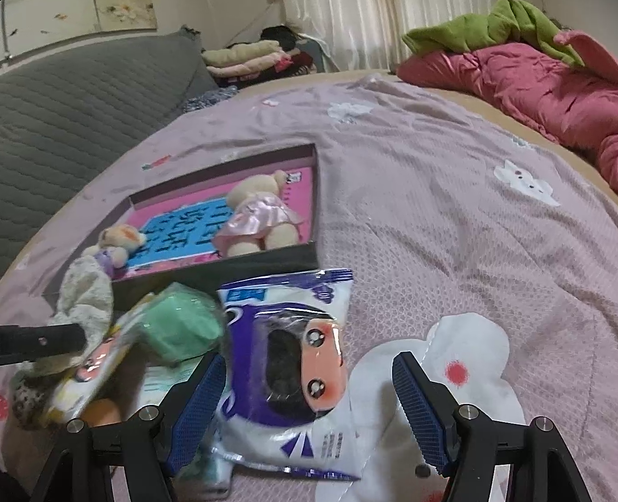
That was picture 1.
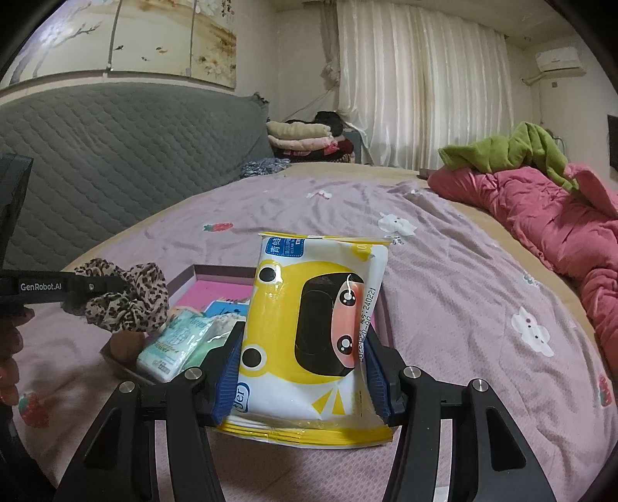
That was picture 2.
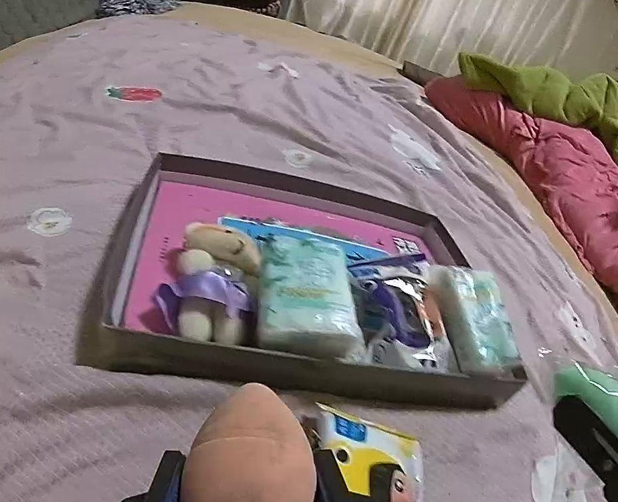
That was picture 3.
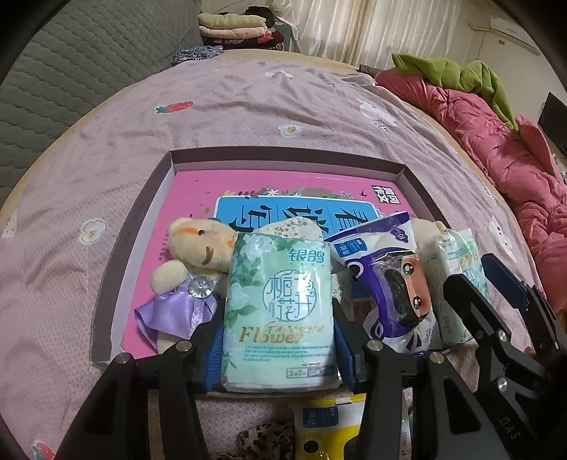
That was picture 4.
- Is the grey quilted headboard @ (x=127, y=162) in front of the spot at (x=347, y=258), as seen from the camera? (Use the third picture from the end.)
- Nope
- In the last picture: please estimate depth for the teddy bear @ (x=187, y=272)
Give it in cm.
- 12.5 cm
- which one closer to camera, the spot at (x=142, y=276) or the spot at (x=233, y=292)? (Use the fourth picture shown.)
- The spot at (x=233, y=292)
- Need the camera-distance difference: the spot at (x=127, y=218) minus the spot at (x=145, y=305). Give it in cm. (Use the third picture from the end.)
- 45.0 cm
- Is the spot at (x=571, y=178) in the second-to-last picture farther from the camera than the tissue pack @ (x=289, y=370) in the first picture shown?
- Yep
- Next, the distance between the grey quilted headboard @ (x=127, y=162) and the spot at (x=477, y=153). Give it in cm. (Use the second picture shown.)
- 128.1 cm
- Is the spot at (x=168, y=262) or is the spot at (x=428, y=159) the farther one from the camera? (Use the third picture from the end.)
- The spot at (x=428, y=159)
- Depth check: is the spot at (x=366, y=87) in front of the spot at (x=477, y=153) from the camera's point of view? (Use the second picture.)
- Nope
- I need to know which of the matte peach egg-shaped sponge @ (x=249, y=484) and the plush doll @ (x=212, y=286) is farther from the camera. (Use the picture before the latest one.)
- The plush doll
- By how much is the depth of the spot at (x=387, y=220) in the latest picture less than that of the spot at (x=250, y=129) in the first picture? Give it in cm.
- 38.3 cm
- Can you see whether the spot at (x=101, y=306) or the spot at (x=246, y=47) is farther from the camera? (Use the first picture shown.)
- The spot at (x=246, y=47)
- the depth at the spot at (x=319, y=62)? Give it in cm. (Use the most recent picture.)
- 86.4 cm
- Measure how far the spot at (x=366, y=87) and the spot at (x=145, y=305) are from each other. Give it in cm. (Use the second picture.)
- 286.4 cm
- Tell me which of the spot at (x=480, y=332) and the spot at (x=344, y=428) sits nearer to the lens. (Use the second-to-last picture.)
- The spot at (x=344, y=428)
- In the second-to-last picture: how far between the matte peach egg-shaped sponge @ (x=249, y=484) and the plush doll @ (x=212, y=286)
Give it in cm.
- 15.7 cm
